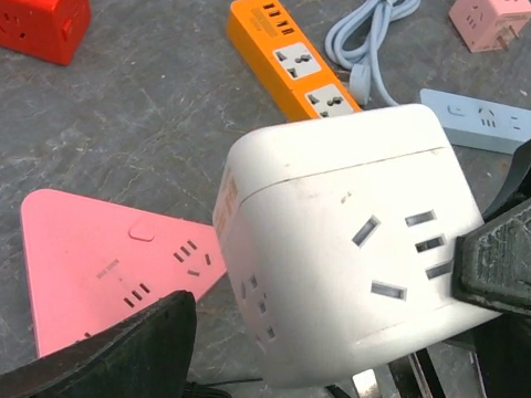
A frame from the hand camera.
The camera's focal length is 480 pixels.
Operator: Would the pink triangular power strip at x=114, y=255 need a longer hook than the white cube adapter at x=345, y=209 to pull it in to the camera?
A: no B: yes
Robot: B
Operator: Project the centers of the pink triangular power strip at x=114, y=255 and the orange power strip at x=290, y=67 onto the image's horizontal axis. Which end of the resulting interval, right or left, comes from the orange power strip at x=290, y=67?
A: left B: right
Robot: B
Operator: If the wrist camera were aimed at the pink triangular power strip at x=114, y=255, which way should it pan to aim at the orange power strip at x=290, y=67, left or right?
A: right B: left
Robot: A
Operator: If you pan a magnifier downward starting at the photo's top edge, which of the orange power strip at x=290, y=67 or the pink triangular power strip at x=114, y=255 does it pass over first?
A: the orange power strip B: the pink triangular power strip
Robot: A
